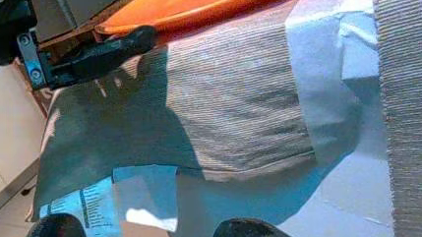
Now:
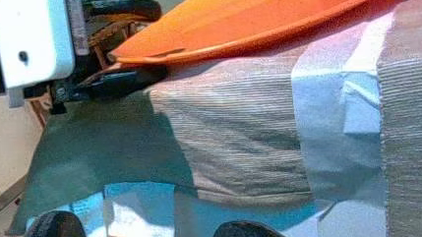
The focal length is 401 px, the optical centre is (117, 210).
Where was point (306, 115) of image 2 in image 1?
[303, 64]
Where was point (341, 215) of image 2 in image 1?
[344, 170]
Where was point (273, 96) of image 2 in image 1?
[268, 49]
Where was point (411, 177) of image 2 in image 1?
[413, 121]
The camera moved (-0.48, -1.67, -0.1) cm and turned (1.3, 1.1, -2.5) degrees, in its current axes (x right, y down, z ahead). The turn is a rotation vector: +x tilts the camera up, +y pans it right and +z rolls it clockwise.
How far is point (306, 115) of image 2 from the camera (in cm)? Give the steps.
In image 1: (303, 64)
Lens distortion: small
Without the rotation = (303, 64) rotated by (-1.3, -1.1, 2.5) degrees = (298, 83)
Shift in y = 83 - 115 = -32 px
Pixels from centre = 83 - 210 = -127 px
Depth = (focal length * move down - pixels from centre * move ahead) / shift = (401 * (-1.67) - (-127) * (-0.1)) / (-32) = (-669.67 - 12.7) / (-32) = -682.37 / (-32) = 21.3 cm
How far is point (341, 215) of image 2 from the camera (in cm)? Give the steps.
In image 1: (344, 170)
Lens distortion: small
Without the rotation = (344, 170) rotated by (-1.3, -1.1, 2.5) degrees = (335, 189)
Shift in y = 189 - 215 = -26 px
Pixels from centre = 189 - 210 = -21 px
Depth = (focal length * move down - pixels from centre * move ahead) / shift = (401 * (-1.67) - (-21) * (-0.1)) / (-26) = (-669.67 - 2.1) / (-26) = -671.77 / (-26) = 25.8 cm
